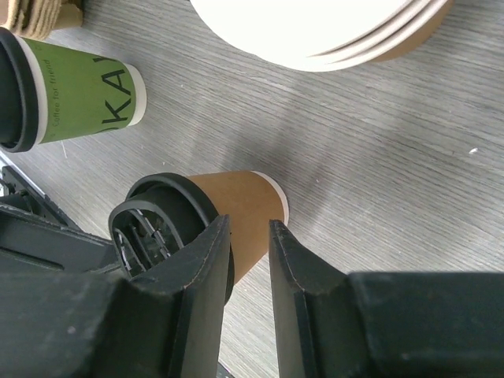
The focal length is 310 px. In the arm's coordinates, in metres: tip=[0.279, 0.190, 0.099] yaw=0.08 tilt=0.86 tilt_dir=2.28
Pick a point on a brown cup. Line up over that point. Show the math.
Brown cup: pixel (249, 196)
Where the gripper would land: (317, 193)
Error right in the picture ≈ -0.027 m
Error up in the picture ≈ 0.003 m
Picture right, in the arm's axes = (cos(yaw), sin(yaw)) = (cos(0.08), sin(0.08)) = (0.997, 0.080)
Picture up, in the arm's axes = (-sin(yaw), cos(yaw)) = (-0.080, 0.997)
Move = error right × picture right + error up × picture up = -0.027 × (0.997, 0.080) + 0.003 × (-0.080, 0.997) = (-0.027, 0.001) m
New position = tip + move = (0.279, 0.190) + (-0.027, 0.001) = (0.252, 0.191) m
Length of the move = √((-0.027)² + 0.001²) = 0.027 m
Already lined up (within 0.02 m)? 0.027 ≥ 0.02, so no
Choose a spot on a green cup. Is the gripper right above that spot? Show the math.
Green cup: pixel (74, 94)
Where the gripper would land: (317, 193)
Error right in the picture ≈ -0.169 m
Error up in the picture ≈ 0.070 m
Picture right, in the arm's axes = (cos(yaw), sin(yaw)) = (cos(0.08), sin(0.08)) = (0.997, 0.080)
Picture up, in the arm's axes = (-sin(yaw), cos(yaw)) = (-0.080, 0.997)
Move = error right × picture right + error up × picture up = -0.169 × (0.997, 0.080) + 0.070 × (-0.080, 0.997) = (-0.174, 0.056) m
New position = tip + move = (0.279, 0.190) + (-0.174, 0.056) = (0.105, 0.246) m
Length of the move = √((-0.174)² + 0.056²) = 0.183 m
Lined up (within 0.02 m)? 0.183 ≥ 0.02, so no
